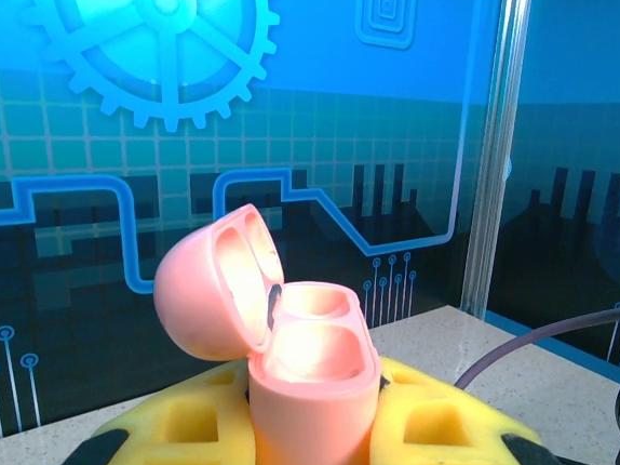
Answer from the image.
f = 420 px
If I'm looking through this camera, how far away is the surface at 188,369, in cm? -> The surface at 188,369 sits about 58.9 centimeters away.
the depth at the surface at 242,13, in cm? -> About 52.4 centimeters.
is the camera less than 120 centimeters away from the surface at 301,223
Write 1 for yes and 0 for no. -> 1
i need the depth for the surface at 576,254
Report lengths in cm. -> 71.8 centimeters or so.
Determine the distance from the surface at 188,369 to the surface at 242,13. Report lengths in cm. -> It comes to 47.9 centimeters.
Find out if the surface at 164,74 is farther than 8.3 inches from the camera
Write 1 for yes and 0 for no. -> 1
